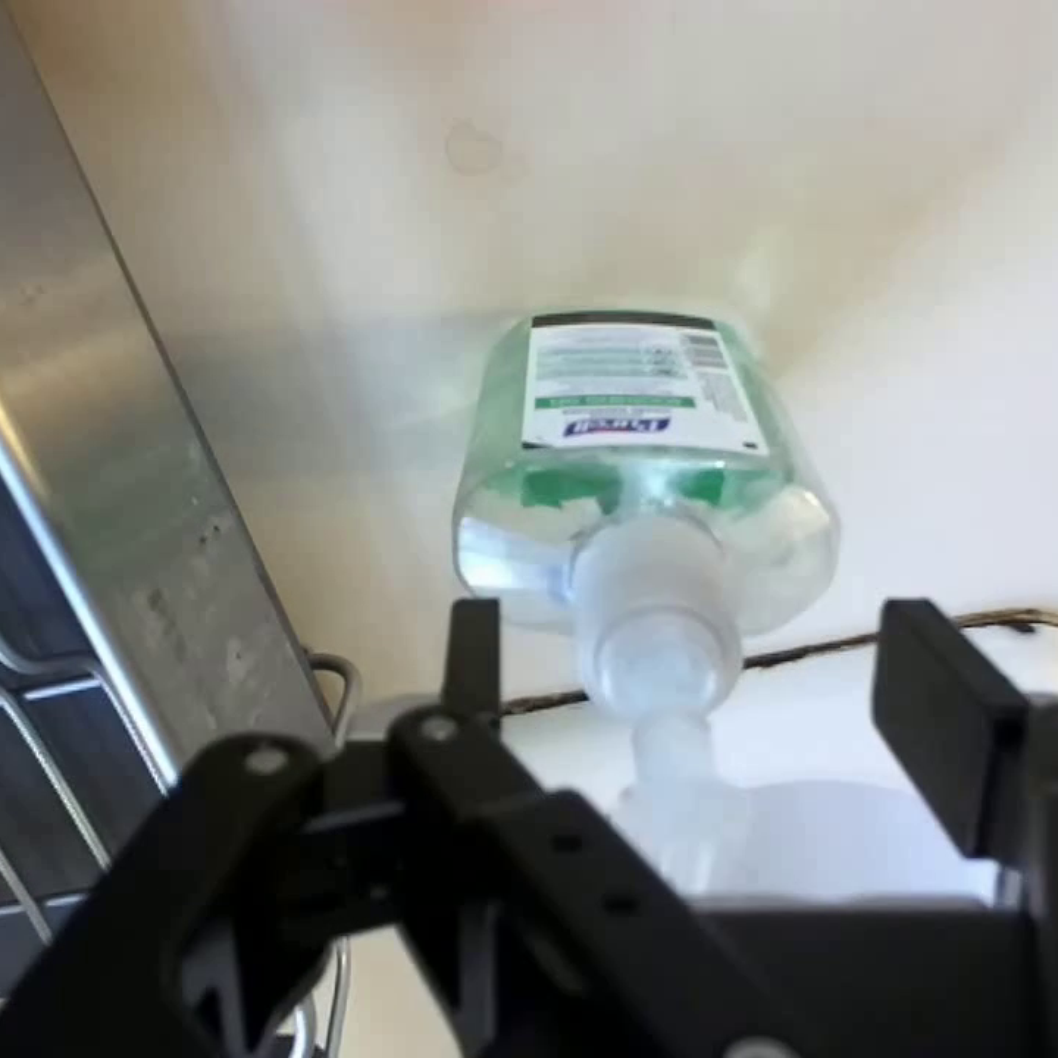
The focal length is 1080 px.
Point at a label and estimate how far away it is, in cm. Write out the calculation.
Location: (635, 379)
Opposite edges: (526, 377), (742, 385)
Span in pixels = √((742 − 526)² + (385 − 377)²) = 216 px
Actual span ≈ 4.6 cm
Depth = focal length × actual span ÷ span in pixels = 1080 × 4.6 ÷ 216 = 23.0 cm
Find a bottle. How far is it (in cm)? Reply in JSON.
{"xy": [647, 534], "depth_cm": 18.7}
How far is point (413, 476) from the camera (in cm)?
31.4
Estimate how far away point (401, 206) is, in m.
0.280
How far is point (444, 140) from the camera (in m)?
0.272
